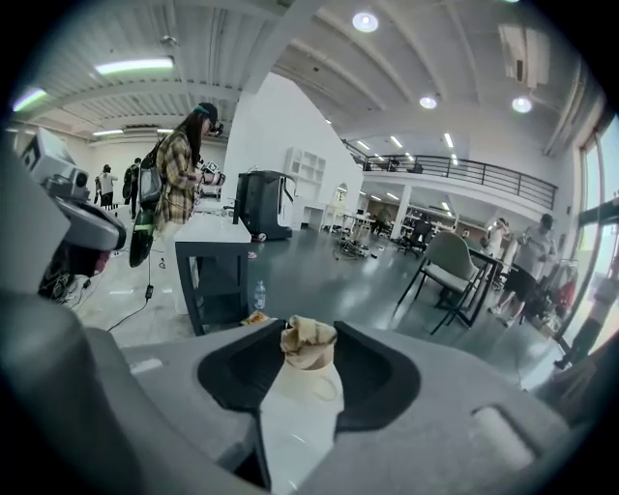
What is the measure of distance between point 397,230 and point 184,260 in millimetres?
6283

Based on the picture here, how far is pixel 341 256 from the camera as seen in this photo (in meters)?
2.35

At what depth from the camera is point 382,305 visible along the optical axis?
1.25 metres

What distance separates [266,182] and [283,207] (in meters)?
0.47

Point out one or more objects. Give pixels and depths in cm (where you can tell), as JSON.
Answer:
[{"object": "cup", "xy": [309, 359]}, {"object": "dark cabinet", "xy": [218, 281], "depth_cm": 85.9}]

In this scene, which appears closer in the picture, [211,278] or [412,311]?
[211,278]

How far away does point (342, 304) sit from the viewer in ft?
3.89

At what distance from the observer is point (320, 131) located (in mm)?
3181

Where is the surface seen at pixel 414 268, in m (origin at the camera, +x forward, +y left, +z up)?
(2.561, -2.064, -0.390)

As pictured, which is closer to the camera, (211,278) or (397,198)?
(211,278)

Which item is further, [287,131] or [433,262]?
[287,131]

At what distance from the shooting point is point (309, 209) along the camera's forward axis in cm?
394.1

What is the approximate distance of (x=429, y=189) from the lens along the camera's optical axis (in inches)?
173.61

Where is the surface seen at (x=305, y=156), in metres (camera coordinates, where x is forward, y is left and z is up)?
(3.146, 0.157, 2.231)

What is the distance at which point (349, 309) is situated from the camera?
113.0 centimetres

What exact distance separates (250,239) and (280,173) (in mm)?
1646

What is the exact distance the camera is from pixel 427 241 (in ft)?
11.85

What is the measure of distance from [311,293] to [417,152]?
30.893 ft
